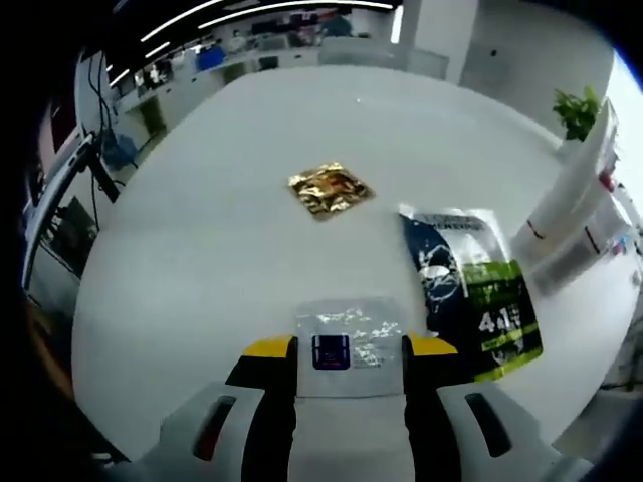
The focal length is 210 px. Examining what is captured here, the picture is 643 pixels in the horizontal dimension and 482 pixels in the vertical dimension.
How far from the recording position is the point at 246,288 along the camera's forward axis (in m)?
0.140

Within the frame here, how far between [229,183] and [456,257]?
0.235 meters

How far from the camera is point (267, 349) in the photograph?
8.8 cm

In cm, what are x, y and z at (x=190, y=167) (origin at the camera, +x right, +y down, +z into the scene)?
(-21.2, -11.1, 22.5)

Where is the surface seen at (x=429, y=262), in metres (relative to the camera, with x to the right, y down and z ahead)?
(0.066, 0.012, 0.153)

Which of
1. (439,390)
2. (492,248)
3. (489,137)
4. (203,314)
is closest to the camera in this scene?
(439,390)

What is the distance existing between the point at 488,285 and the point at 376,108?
0.348m

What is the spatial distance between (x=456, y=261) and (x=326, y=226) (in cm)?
11.0

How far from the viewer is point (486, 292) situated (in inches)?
5.41

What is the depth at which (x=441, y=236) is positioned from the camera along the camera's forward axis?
0.166 metres

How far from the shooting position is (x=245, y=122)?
0.295 meters

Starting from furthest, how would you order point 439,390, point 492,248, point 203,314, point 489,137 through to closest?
point 489,137 → point 492,248 → point 203,314 → point 439,390

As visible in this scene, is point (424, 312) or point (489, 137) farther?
point (489, 137)

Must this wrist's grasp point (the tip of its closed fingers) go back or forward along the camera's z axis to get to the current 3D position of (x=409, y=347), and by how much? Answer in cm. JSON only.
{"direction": "back", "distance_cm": 3.8}

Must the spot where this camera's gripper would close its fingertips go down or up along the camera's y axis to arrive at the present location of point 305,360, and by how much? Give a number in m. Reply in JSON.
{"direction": "down", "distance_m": 0.019}

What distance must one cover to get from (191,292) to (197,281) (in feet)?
0.035

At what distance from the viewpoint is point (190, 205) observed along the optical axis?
0.605 feet

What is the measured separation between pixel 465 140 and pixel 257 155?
0.335 metres

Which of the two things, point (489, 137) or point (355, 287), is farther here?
point (489, 137)

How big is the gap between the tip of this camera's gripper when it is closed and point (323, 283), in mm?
35

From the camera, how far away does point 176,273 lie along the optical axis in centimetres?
14.1

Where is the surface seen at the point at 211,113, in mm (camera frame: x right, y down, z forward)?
(-297, -303, 344)

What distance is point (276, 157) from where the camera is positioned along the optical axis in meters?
0.228

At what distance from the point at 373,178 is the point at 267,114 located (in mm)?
251

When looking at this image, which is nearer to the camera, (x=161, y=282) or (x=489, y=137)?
(x=161, y=282)

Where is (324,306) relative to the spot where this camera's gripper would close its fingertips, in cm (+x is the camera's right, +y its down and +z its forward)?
(-1.0, -1.1, 1.2)

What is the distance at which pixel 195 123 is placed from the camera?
1.066 feet
